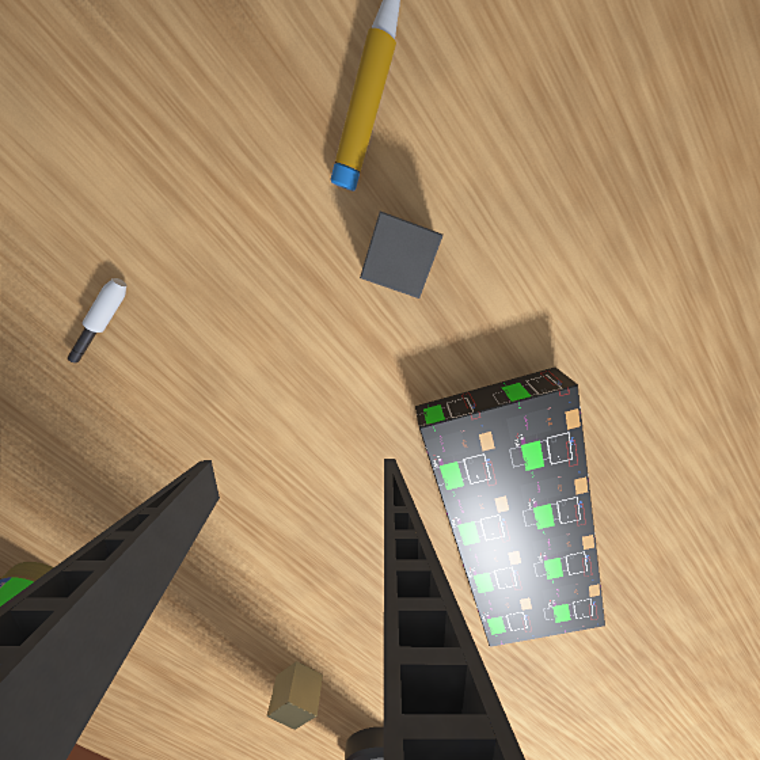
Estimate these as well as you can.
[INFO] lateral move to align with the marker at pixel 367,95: 18 millimeters right
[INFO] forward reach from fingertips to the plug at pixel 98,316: 111 millimeters
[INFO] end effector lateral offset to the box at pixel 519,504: 116 millimeters right
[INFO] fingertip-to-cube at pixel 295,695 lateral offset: 55 millimeters left
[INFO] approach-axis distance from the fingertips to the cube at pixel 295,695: 108 millimeters
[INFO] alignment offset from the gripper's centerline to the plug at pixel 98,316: 141 millimeters left, then 30 millimeters up
